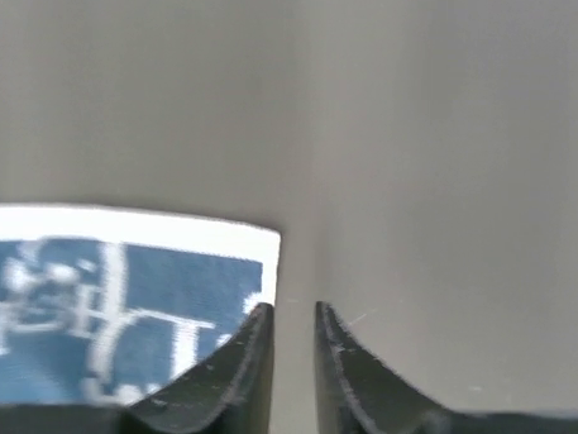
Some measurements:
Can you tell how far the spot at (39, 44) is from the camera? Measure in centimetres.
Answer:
The depth is 22.5 centimetres.
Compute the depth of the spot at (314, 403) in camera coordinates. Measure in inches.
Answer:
8.4 inches or so.
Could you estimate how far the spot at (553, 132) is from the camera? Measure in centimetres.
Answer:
Somewhere near 19.1 centimetres.
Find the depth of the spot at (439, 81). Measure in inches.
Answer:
I'd say 7.8 inches.
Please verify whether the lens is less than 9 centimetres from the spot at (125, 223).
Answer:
No.
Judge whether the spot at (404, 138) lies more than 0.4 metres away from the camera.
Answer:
No.
